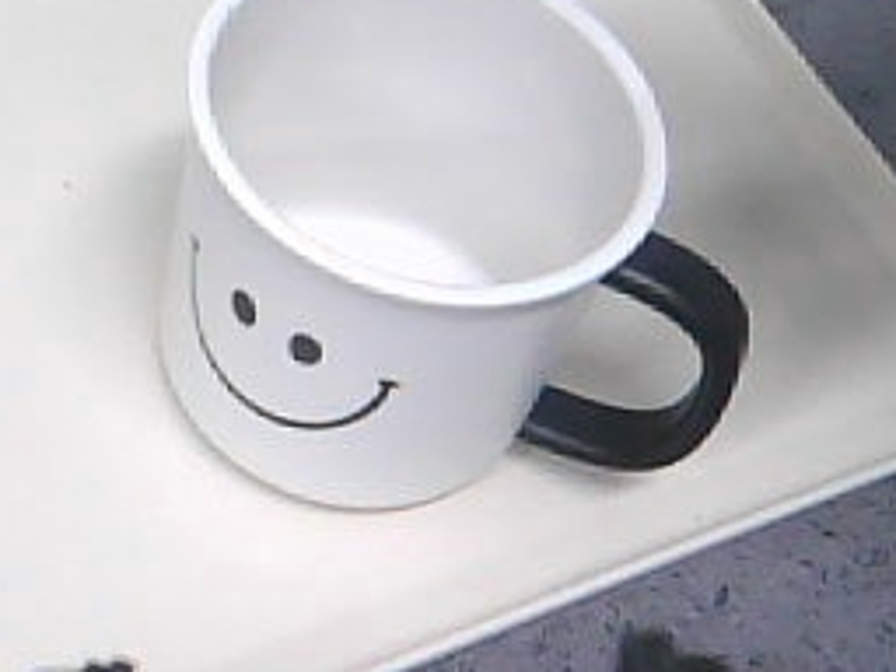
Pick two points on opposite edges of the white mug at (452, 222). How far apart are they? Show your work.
True span: about 9.1 cm
Edge pixels: (176, 222), (652, 222)
Apparent span = 652 - 176 = 476 px
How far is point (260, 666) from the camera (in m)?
0.349
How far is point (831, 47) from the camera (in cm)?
50.3
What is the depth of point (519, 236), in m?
0.381
